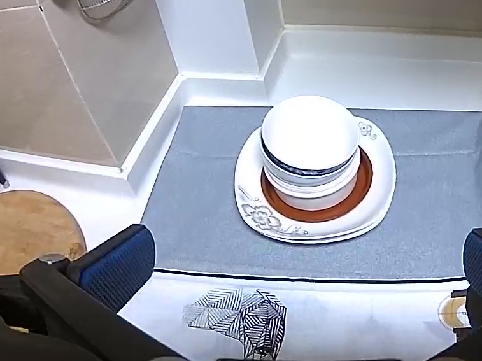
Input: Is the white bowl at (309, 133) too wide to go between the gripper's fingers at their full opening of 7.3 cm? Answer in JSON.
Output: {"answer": true}
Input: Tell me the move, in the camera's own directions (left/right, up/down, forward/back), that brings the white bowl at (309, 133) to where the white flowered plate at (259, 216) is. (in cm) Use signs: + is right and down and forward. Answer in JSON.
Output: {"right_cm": -6.3, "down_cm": 10.7, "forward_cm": 2.3}
